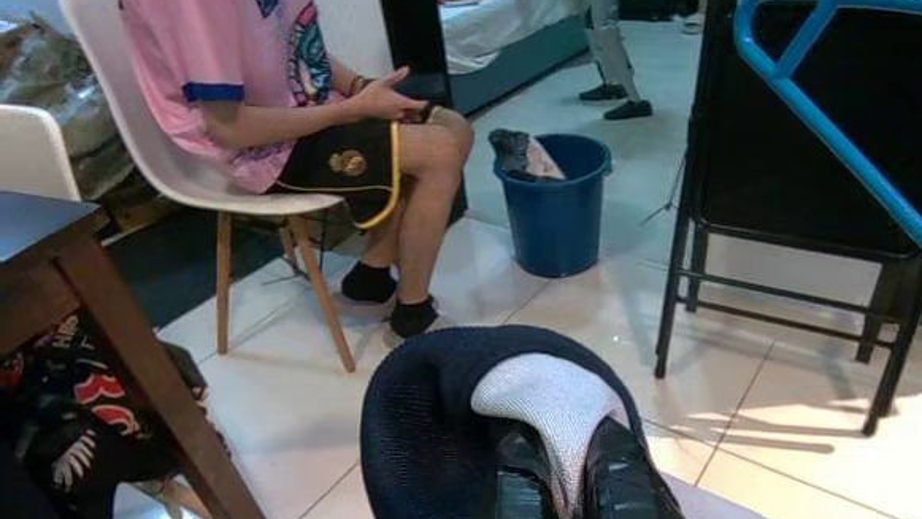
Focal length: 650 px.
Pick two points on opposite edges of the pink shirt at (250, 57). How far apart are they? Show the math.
Real span ≈ 31.7 cm
Edge pixels: (142, 86), (321, 38)
Span in pixels = √((321 − 142)² + (86 − 38)²) = 185 px
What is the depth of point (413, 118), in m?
1.19
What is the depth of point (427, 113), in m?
1.20
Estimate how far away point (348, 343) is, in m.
1.36
